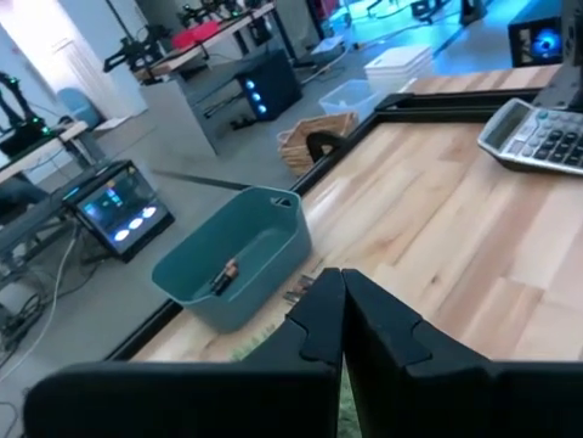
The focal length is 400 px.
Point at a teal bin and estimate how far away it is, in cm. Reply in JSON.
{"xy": [254, 232], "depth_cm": 62.0}
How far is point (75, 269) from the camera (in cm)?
301.4
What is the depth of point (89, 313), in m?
2.415
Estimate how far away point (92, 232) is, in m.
2.674
